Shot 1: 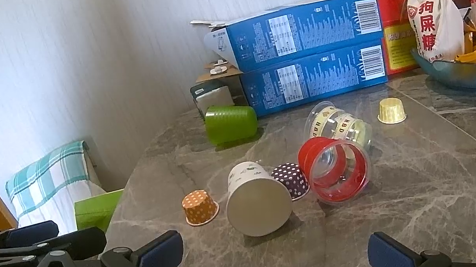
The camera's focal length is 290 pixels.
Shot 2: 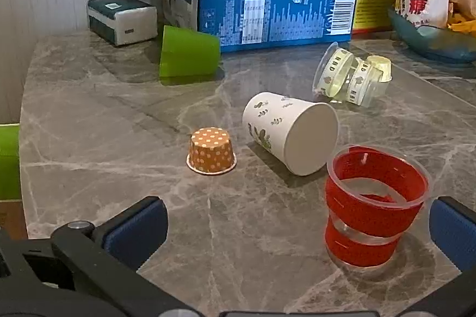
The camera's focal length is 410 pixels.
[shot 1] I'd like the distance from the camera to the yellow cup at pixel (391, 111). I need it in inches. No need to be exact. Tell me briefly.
About 17 inches from the camera.
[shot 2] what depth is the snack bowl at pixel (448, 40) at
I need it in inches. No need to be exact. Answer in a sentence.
It's about 26 inches away.
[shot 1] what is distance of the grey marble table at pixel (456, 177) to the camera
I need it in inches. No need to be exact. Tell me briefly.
Estimated at 12 inches.
